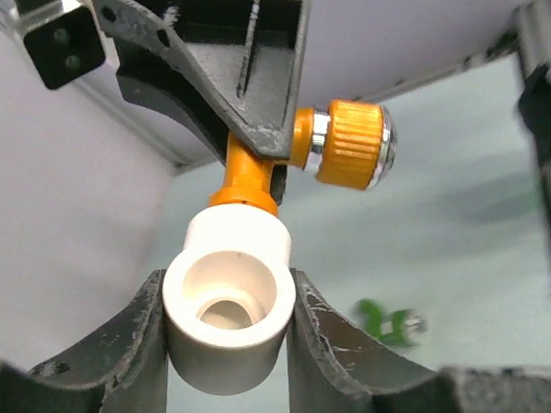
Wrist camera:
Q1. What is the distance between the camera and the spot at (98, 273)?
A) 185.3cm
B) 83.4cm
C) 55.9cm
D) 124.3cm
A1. B)

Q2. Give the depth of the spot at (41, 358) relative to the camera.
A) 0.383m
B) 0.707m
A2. B)

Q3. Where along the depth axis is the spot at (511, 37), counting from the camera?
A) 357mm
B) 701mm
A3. B)

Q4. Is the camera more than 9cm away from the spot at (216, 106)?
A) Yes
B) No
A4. A)

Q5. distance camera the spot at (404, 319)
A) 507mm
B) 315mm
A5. A)

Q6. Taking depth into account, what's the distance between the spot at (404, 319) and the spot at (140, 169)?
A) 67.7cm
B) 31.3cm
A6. A)

